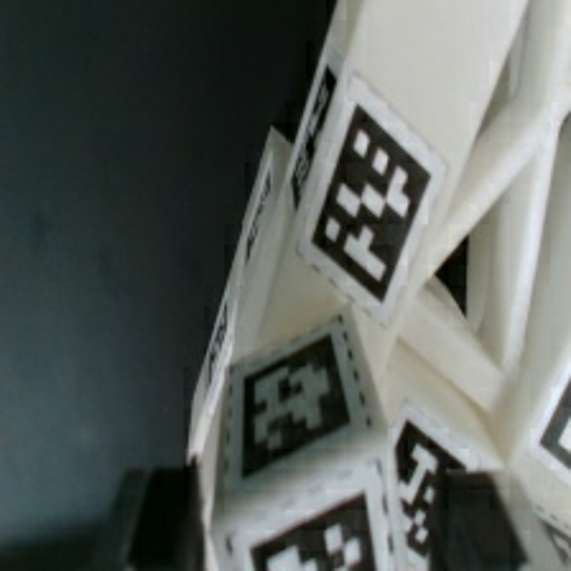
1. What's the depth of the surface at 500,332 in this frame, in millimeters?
120 mm
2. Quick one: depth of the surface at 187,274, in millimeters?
198 mm
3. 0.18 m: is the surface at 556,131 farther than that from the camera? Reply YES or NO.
NO
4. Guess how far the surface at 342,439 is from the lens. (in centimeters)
7.3 cm
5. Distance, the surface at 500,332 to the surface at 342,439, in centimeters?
7.2 cm
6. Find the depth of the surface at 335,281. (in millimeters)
100 mm
